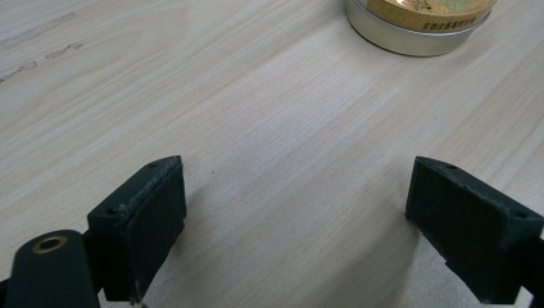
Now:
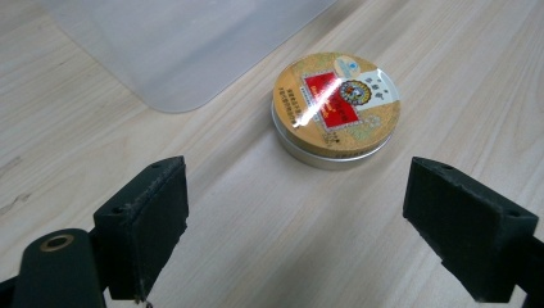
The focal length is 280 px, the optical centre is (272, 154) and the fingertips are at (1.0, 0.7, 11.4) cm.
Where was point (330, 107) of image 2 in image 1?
out of view
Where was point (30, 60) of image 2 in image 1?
out of view
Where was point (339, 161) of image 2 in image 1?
[425, 35]
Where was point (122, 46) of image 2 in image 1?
out of view
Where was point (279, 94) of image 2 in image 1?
out of view
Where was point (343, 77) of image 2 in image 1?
out of view
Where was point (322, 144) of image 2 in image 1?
[411, 8]
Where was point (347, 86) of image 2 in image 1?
out of view
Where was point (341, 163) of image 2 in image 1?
[426, 40]
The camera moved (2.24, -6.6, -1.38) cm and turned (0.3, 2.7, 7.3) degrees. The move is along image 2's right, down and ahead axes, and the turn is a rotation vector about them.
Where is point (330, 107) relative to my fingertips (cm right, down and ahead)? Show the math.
Match in image 1: out of view, so can't triangulate
Depth by eye ≈ 15.1 cm
Right of the camera = (x − centre x) × depth ÷ focal length = (330 − 272) × 15.1 ÷ 280 = 3.1 cm
Down from the camera = (y − centre y) × depth ÷ focal length = (107 − 154) × 15.1 ÷ 280 = -2.5 cm
Offset = (right, down, depth) − fingertips = (3.1, -2.5, 15.1) − (1.0, 0.7, 11.4) = (2.1, -3.2, 3.7) cm
Between the fingers? no
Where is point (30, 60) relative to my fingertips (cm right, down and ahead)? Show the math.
Match in image 1: out of view, so can't triangulate
Depth by eye ≈ 20.5 cm
Right of the camera ≈ -17.9 cm
Down from the camera ≈ -6.9 cm
Offset = (right, down, depth) − fingertips = (-17.9, -6.9, 20.5) − (1.0, 0.7, 11.4) = (-18.9, -7.6, 9.1) cm
Between the fingers? no
